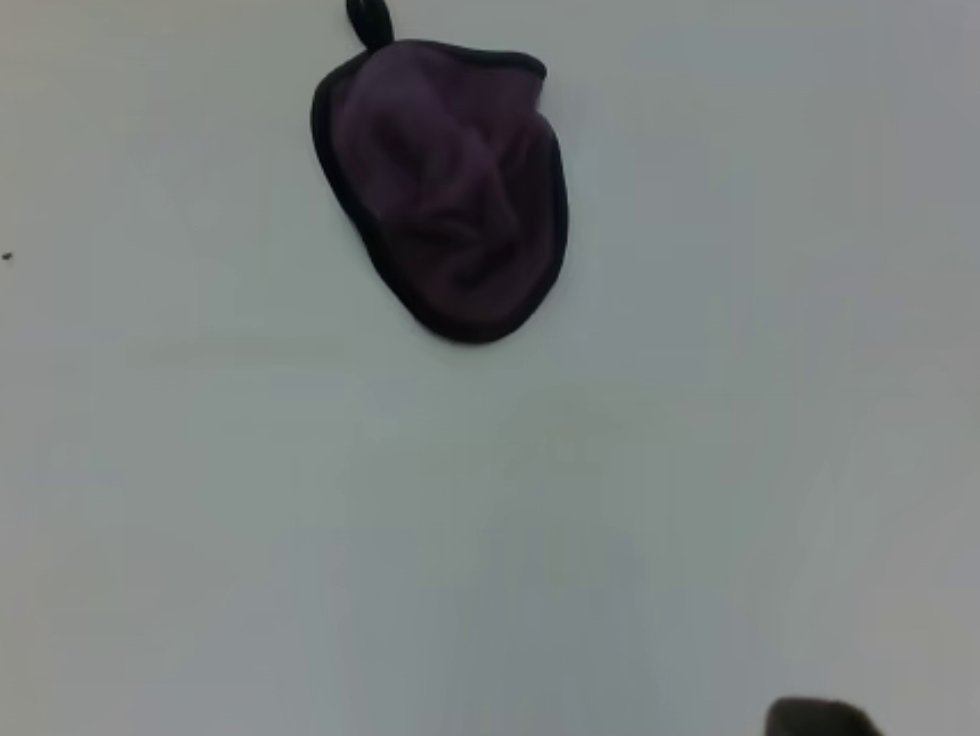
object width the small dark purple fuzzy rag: 125 mm.
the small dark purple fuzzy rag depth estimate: 595 mm.
